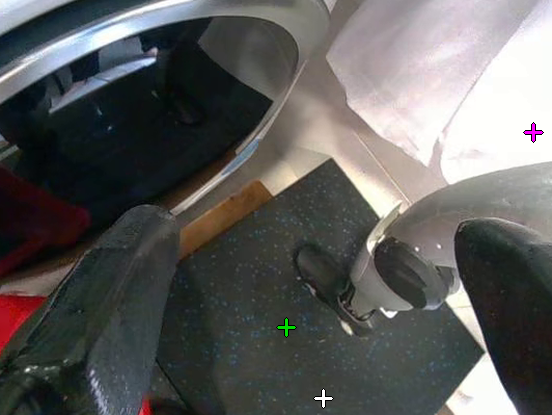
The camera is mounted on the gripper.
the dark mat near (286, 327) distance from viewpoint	28.4 inches
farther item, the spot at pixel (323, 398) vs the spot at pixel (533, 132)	The spot at pixel (323, 398)
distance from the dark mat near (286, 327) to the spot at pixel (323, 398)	5.1 inches
